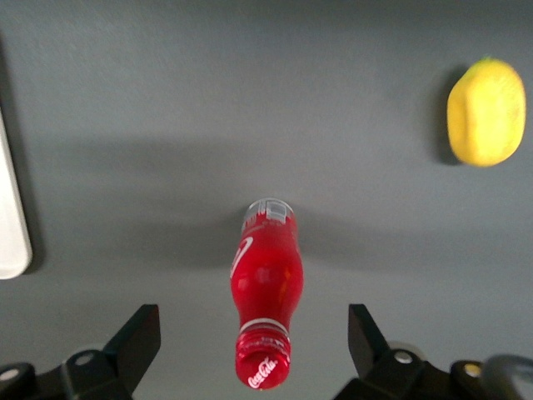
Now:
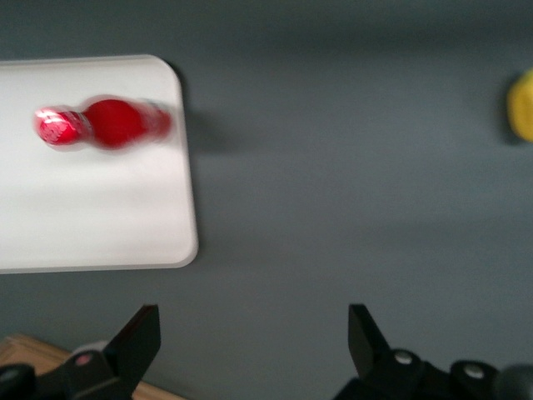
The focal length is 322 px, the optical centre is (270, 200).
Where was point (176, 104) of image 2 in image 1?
out of view
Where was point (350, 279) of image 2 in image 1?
[228, 310]
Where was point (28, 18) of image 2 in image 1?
out of view
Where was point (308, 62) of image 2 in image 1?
[166, 20]
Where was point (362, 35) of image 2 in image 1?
out of view
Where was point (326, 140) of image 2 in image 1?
[194, 132]
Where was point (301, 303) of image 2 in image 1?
[168, 333]
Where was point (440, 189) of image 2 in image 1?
[345, 210]
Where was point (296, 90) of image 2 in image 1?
[151, 59]
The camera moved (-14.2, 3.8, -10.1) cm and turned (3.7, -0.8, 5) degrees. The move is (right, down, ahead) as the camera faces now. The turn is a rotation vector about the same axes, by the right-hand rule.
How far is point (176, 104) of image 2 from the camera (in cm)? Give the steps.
Match in image 1: out of view, so can't triangulate
Depth by eye ≈ 38.9 cm
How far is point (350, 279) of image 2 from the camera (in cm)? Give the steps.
Match in image 1: (228, 310)
Lens distortion: small
Without the rotation = (228, 310) rotated by (-3.7, 0.8, -5) degrees = (242, 337)
Parallax in x = 242 − 350 = -108 px
Pixels from centre = 242 − 270 = -28 px
Depth = (focal length × move right − pixels from centre × move ahead) / parallax = (322 × (-14.2) − (-28) × (-10.1)) / (-108) = (-4572.4 − 282.8) / (-108) = -4855.2 / (-108) = 45.0 cm
